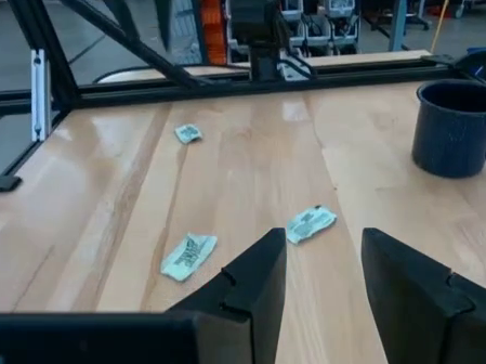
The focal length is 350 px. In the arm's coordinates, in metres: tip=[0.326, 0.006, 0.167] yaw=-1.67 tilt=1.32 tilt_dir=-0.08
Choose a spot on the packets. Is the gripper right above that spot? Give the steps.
Packets: pixel (188, 254)
Where the gripper would land: below the image
Error right in the image ≈ -0.119 m
Error up in the image ≈ 0.157 m
Image right, in the arm's axes = (cos(yaw), sin(yaw)) = (cos(-1.67), sin(-1.67)) = (-0.099, -0.995)
Image up, in the arm's axes = (-sin(yaw), cos(yaw)) = (0.995, -0.099)
Move = error right × image right + error up × image up = -0.119 × (-0.099, -0.995) + 0.157 × (0.995, -0.099) = (0.168, 0.103) m
New position = tip + move = (0.326, 0.006) + (0.168, 0.103) = (0.494, 0.109) m
Length of the move = √(0.168² + 0.103²) = 0.197 m
Lined up (within 0.02 m)? 0.197 ≥ 0.02, so no
